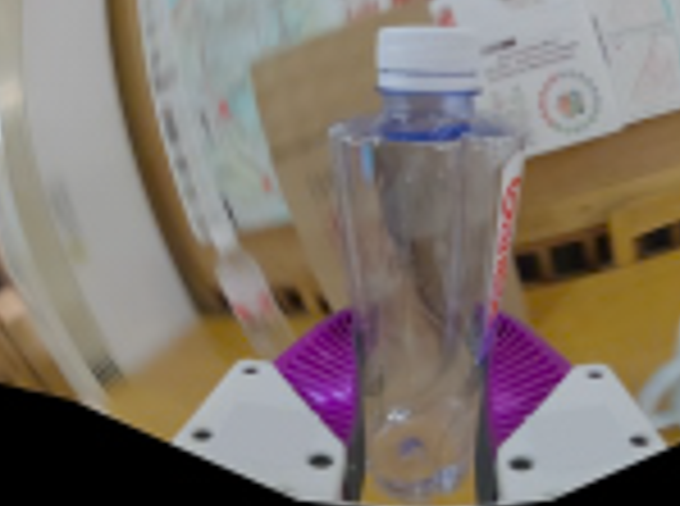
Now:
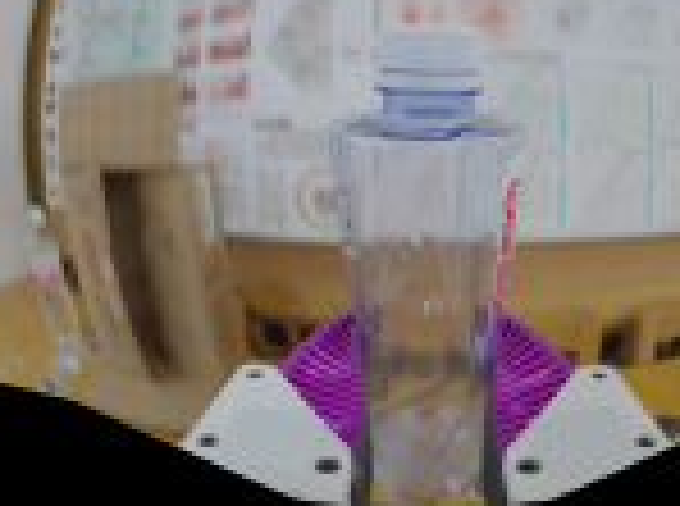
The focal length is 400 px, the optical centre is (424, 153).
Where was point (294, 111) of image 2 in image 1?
[514, 30]
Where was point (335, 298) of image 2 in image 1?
[590, 202]
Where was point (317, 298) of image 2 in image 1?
[569, 209]
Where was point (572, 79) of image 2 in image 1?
out of view
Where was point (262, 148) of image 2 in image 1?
[490, 74]
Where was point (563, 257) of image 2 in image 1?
out of view
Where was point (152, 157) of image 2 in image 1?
hidden
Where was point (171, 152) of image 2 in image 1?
hidden
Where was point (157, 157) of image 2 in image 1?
hidden
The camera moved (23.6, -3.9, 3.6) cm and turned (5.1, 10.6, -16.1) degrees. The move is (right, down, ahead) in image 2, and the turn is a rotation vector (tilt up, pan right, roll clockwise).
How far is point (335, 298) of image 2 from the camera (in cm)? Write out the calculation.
Match in image 1: (590, 202)
Lens distortion: too large to triangulate
Estimated depth: about 55.6 cm
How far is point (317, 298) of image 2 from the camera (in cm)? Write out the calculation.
Match in image 1: (569, 209)
Lens distortion: too large to triangulate
Estimated depth: about 56.1 cm
